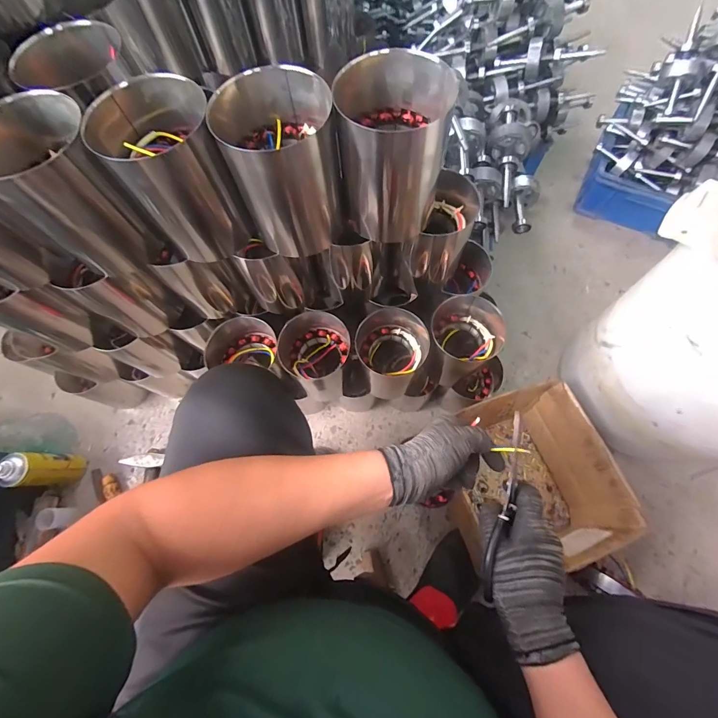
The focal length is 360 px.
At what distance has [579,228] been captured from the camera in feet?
3.349

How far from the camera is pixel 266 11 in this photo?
0.762 metres

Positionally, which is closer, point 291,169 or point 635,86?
point 291,169

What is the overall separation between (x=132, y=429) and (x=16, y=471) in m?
0.215

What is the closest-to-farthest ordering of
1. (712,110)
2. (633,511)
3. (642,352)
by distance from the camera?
(642,352) → (633,511) → (712,110)

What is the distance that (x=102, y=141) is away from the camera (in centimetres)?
36.8

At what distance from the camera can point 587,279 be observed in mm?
968

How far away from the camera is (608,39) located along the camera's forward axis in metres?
1.241

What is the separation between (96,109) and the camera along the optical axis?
349mm

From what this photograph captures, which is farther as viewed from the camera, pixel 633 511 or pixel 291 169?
pixel 633 511

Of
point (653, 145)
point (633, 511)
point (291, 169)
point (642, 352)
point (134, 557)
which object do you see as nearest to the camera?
point (134, 557)

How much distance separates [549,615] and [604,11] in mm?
1947

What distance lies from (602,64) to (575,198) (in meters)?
0.644

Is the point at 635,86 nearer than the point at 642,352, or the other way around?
the point at 642,352

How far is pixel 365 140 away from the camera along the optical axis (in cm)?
35.4

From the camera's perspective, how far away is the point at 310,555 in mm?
426

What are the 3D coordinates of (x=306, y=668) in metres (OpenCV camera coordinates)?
(-0.042, 0.245, 0.296)

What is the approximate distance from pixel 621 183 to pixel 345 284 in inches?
33.20

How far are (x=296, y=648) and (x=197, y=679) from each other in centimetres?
7.7

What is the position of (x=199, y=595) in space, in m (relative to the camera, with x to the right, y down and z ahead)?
(-0.164, 0.241, 0.377)

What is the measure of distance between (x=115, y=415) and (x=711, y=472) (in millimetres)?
1360

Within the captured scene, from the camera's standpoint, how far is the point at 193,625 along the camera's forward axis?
1.235ft

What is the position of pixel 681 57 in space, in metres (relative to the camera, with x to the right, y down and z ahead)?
(0.697, -0.655, 0.741)
